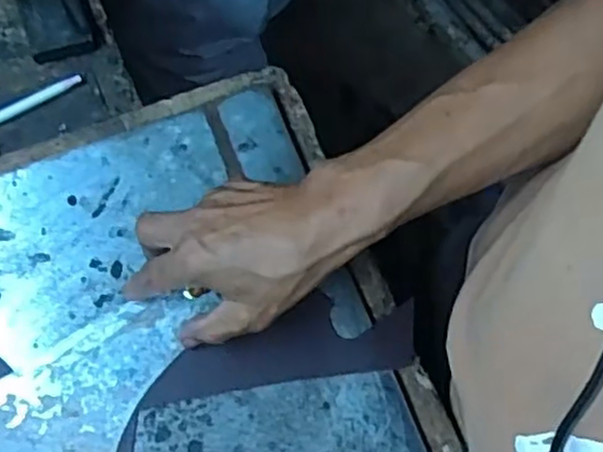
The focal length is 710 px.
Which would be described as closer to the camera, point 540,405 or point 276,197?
point 540,405

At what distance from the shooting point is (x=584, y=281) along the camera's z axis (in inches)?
11.59

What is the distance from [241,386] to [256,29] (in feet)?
3.110

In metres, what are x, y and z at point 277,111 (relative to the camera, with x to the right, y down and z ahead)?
(-0.018, -0.085, 0.523)

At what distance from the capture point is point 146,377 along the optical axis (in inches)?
17.84

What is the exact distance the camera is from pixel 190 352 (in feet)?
1.510

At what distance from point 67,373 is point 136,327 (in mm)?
52

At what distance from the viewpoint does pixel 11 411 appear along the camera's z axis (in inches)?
17.37

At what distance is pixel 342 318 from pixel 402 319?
0.039 m

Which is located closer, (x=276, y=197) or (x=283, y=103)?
(x=276, y=197)

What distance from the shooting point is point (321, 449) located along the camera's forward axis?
44.4 centimetres

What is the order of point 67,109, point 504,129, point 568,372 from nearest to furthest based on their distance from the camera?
point 568,372 → point 504,129 → point 67,109

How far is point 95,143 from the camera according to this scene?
512mm

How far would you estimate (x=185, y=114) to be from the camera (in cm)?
52.0

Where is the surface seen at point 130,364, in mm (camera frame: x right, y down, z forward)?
(-110, 89, 456)

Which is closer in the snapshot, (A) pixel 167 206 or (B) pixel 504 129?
(B) pixel 504 129

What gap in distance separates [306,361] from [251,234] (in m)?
0.109

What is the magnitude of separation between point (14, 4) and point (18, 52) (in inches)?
1.85

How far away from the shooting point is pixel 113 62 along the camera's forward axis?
0.587 m

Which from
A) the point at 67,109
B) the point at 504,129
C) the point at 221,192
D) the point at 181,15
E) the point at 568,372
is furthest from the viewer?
the point at 181,15

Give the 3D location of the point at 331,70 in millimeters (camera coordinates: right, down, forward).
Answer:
(69, -366, 1671)

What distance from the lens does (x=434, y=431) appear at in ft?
1.494

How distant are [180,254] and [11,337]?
0.477 ft
